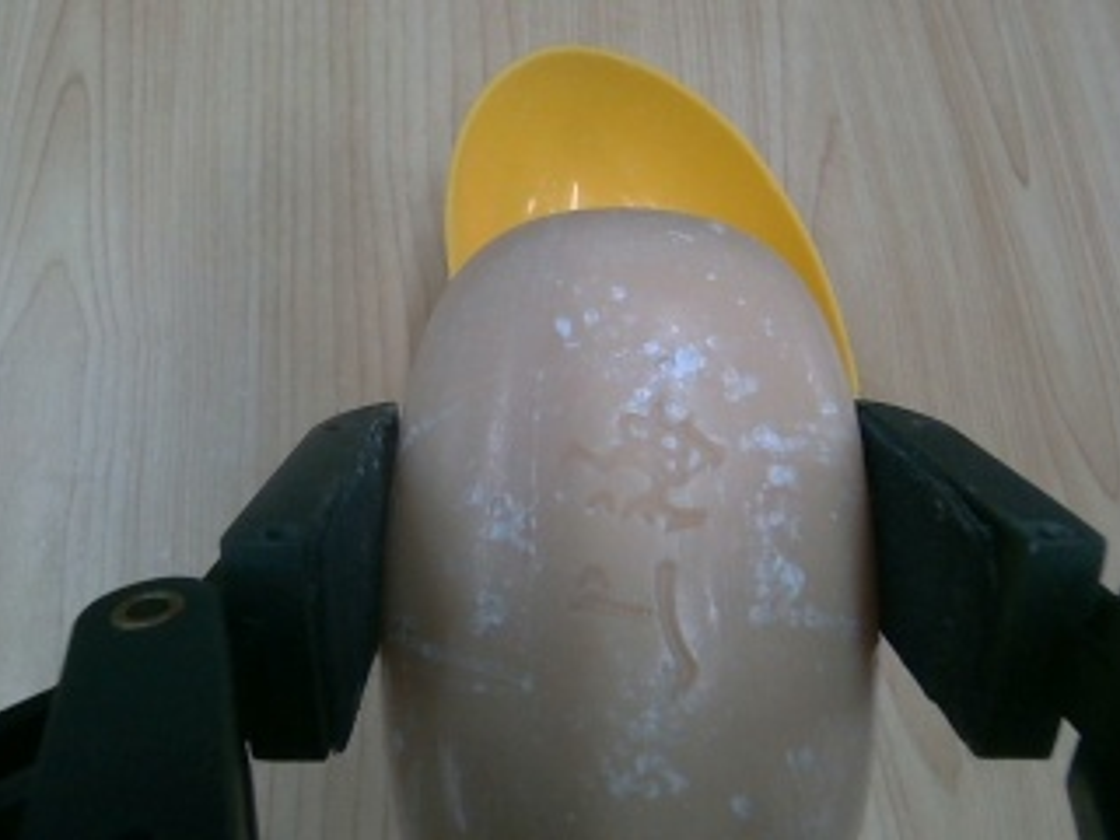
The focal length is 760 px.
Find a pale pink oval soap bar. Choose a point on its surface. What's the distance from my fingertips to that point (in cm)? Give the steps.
Where the fingertips would meet: at (622, 463), depth ≈ 11.2 cm
Pale pink oval soap bar: at (631, 621), depth ≈ 6.6 cm
Forward = object depth − fingertip depth = 6.6 − 11.2 = -4.6 cm
Right of the fingertips ≈ -0.3 cm
Down from the fingertips ≈ 1.1 cm
Total distance = √(forward² + right² + down²) = √((-4.6)² + (-0.3)² + 1.1²) = 4.7 cm
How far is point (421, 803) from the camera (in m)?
0.07
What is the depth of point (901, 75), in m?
0.25
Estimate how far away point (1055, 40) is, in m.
0.26
